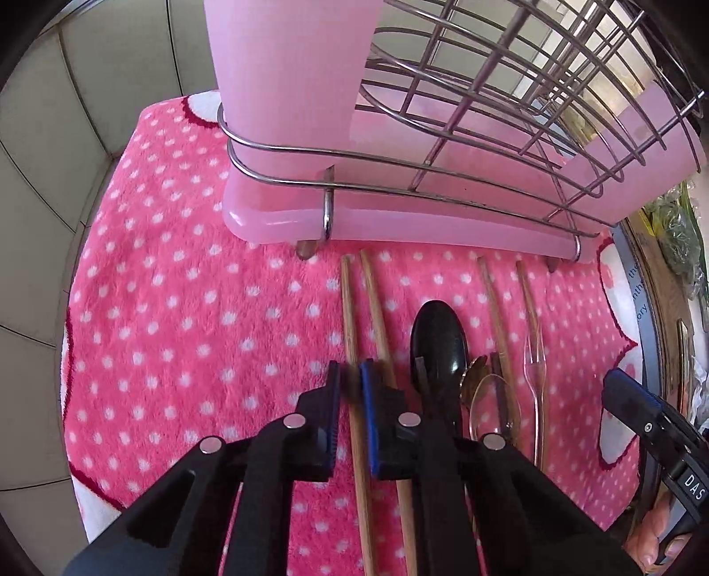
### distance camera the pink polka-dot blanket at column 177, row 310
The distance from the camera to the pink polka-dot blanket at column 177, row 310 is 0.119 m.

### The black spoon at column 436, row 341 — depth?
From the lens, the black spoon at column 436, row 341 is about 0.128 m away.

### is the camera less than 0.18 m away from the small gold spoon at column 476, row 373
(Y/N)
Y

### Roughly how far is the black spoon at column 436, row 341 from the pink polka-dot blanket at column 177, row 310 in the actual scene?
The distance of the black spoon at column 436, row 341 from the pink polka-dot blanket at column 177, row 310 is about 0.131 m.

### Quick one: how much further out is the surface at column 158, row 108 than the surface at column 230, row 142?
Behind the surface at column 230, row 142, at a greater camera distance, sits the surface at column 158, row 108, by 0.044 m.

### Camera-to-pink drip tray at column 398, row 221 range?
From the lens, the pink drip tray at column 398, row 221 is about 0.121 m away.

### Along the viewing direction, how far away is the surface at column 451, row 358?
The surface at column 451, row 358 is at a depth of 0.127 m.

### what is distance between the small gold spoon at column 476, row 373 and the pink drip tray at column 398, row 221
From the small gold spoon at column 476, row 373 to the pink drip tray at column 398, row 221 it is 0.086 m.

